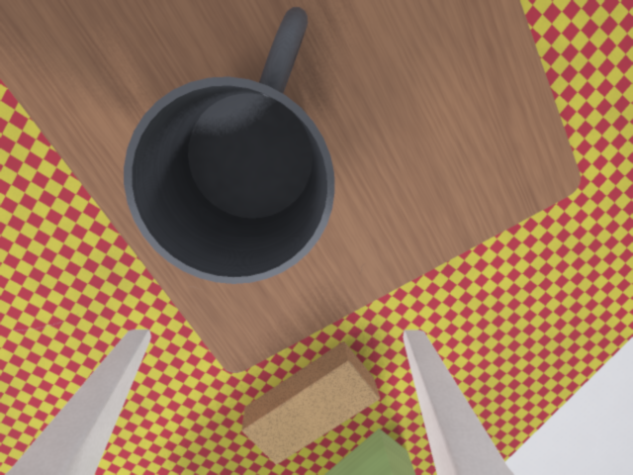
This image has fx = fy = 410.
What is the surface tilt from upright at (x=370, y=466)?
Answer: roughly 0 deg
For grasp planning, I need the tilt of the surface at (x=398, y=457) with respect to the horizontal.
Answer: roughly 90 deg
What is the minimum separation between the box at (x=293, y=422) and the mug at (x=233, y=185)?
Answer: roughly 0.105 meters
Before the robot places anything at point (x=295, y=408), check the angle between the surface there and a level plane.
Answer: roughly 0 deg
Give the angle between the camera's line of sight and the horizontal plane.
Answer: roughly 72 deg
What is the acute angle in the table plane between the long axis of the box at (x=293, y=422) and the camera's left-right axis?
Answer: roughly 36 deg
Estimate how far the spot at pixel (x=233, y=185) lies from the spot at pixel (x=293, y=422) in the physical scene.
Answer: roughly 0.169 meters
